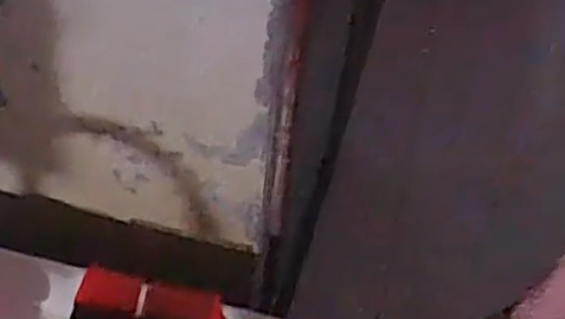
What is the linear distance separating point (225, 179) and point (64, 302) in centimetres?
16.8

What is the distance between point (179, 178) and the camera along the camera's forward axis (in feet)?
2.29

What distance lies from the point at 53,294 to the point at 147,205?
0.377 ft

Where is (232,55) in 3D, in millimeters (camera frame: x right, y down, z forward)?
(-37, -76, 602)

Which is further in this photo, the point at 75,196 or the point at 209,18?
the point at 75,196

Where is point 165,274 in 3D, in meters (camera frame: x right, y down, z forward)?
(-0.129, 0.126, 0.889)

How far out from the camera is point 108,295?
652 mm

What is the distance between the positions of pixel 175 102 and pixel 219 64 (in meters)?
0.05

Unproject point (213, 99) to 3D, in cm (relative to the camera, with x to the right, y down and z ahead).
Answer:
(-5.3, -4.6, 62.7)

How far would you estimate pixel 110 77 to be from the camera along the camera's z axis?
642 millimetres

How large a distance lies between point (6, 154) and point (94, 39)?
17.4cm

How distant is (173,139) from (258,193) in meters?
0.08

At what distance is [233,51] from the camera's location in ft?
1.97

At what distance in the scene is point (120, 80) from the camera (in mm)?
641

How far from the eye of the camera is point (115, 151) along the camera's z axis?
697 mm

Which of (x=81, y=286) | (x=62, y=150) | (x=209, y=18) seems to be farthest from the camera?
(x=62, y=150)

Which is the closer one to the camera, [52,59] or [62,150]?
[52,59]

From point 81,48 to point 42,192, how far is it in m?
0.18

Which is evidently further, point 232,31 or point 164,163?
point 164,163

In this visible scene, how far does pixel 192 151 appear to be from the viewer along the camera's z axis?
0.67 metres

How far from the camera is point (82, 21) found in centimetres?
61.6

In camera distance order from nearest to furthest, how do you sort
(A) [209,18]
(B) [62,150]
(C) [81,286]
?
1. (A) [209,18]
2. (C) [81,286]
3. (B) [62,150]

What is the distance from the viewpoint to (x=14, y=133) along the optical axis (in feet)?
2.33
